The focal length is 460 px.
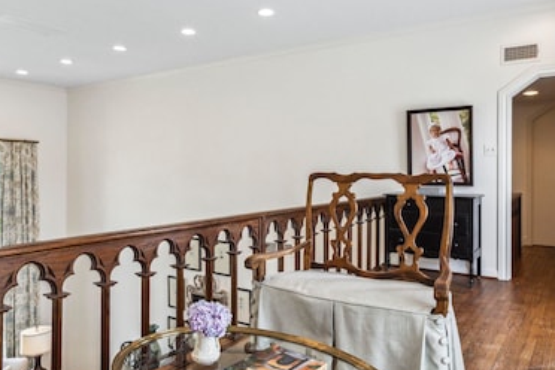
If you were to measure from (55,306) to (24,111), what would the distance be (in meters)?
6.79

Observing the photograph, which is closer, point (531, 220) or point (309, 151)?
point (309, 151)

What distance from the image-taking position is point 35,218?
740 cm

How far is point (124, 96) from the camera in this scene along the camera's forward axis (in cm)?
738

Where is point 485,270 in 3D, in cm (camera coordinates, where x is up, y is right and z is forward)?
(-84, 204, 453)

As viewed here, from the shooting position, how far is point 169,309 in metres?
6.66

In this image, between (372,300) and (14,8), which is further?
(14,8)

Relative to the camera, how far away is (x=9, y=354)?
674 centimetres

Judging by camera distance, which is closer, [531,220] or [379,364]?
[379,364]

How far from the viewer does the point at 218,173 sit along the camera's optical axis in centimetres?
638

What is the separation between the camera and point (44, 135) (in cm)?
770

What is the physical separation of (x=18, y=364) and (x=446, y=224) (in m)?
7.14

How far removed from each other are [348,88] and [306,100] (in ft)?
1.84

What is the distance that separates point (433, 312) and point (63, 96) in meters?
7.87

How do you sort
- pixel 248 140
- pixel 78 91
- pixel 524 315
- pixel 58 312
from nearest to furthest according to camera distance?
pixel 58 312, pixel 524 315, pixel 248 140, pixel 78 91

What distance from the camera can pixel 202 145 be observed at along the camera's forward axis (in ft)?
21.5

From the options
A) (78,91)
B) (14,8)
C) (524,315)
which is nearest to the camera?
(524,315)

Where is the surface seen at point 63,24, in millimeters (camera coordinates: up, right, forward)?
(1623, -2167, 4576)

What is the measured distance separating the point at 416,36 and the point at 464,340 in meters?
3.20

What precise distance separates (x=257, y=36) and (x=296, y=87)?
2.73ft

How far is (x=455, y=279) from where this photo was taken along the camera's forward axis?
4.39 meters

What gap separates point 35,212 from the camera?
24.3 feet

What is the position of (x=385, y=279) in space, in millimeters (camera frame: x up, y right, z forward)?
(-500, 570, 2429)
